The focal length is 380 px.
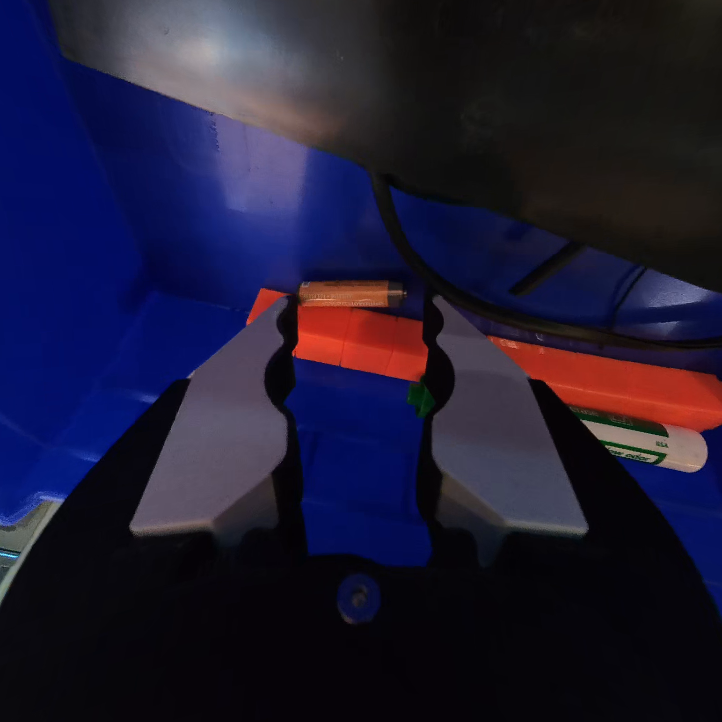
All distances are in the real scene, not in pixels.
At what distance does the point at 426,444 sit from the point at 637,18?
0.282ft

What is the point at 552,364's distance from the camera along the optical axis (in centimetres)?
15.9

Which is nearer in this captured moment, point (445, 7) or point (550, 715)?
point (550, 715)

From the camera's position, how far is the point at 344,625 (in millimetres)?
50

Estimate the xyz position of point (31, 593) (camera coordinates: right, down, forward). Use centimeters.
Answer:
(-4.7, 3.2, 5.6)

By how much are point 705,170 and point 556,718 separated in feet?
0.335

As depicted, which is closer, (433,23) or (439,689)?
(439,689)

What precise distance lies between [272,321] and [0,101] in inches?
3.34

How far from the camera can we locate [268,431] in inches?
3.13

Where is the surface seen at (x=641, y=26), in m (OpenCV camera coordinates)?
(0.050, -0.060, 0.063)

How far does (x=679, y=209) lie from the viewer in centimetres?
8.5

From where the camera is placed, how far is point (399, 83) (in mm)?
74

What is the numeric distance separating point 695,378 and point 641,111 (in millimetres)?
137

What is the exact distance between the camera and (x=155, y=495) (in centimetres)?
6.8

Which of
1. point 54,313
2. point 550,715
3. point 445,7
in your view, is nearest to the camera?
point 550,715

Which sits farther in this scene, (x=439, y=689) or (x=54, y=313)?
(x=54, y=313)

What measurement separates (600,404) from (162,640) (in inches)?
6.59

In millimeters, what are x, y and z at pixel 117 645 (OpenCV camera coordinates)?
(-29, 34, 48)

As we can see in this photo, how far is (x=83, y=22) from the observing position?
0.071 meters

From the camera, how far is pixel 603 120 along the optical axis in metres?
0.074

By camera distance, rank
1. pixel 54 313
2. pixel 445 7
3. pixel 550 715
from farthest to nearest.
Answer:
pixel 54 313 > pixel 445 7 > pixel 550 715

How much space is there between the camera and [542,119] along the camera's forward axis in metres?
0.075

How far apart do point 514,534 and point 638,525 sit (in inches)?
0.80
